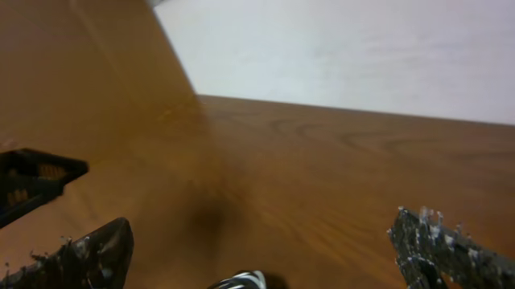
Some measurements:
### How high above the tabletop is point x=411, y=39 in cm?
~15.6 centimeters

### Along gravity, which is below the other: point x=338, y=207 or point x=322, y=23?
point x=338, y=207

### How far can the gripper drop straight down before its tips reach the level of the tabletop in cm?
~26.6 centimeters

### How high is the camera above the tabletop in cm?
~34.4 centimeters

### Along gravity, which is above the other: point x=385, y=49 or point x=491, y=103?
point x=385, y=49

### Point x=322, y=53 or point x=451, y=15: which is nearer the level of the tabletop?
point x=322, y=53

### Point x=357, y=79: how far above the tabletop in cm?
~7.9 centimeters

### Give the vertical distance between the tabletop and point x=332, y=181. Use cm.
~0.0 centimeters

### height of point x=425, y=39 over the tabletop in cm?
~15.4 centimeters

